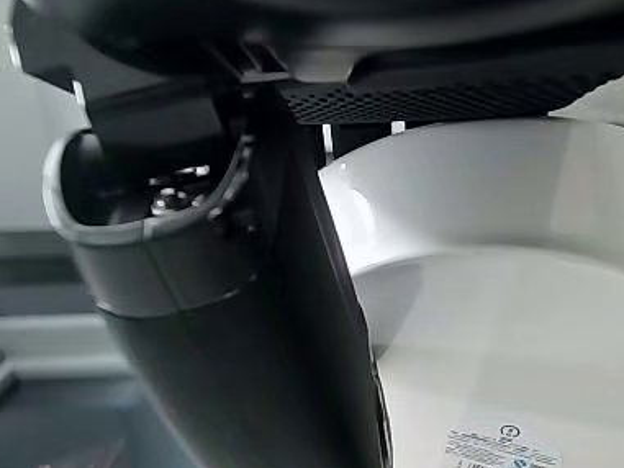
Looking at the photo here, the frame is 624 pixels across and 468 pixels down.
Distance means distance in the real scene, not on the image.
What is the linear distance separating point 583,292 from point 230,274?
0.08 meters

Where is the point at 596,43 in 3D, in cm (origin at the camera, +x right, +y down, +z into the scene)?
(3.1, -2.1, 5.2)

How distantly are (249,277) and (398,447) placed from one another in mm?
118

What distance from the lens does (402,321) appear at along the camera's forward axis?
0.392 ft

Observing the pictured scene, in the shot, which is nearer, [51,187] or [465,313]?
[51,187]

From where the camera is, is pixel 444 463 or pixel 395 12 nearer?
pixel 395 12

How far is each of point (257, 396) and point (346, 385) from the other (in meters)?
0.01

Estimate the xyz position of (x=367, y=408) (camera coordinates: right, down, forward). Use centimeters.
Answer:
(1.0, 3.1, 8.7)

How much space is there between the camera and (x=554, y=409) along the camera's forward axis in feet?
0.42

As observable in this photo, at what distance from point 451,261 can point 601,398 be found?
6.1 cm

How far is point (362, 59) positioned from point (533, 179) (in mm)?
59

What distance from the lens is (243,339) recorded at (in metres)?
0.07

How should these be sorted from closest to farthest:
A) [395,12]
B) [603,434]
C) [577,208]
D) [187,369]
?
[395,12] < [187,369] < [577,208] < [603,434]

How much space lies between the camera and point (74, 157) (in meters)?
0.07

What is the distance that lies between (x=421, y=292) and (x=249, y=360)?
54 mm

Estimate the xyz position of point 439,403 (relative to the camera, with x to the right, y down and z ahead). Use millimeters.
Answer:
(36, 49, 136)

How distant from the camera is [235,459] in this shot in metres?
0.08

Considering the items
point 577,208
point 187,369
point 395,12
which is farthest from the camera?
point 577,208

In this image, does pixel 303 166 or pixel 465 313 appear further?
pixel 465 313

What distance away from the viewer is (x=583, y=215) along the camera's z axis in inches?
3.79

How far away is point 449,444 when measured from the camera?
14.8 centimetres

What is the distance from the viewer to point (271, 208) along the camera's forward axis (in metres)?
0.06

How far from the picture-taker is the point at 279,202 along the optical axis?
0.06 metres
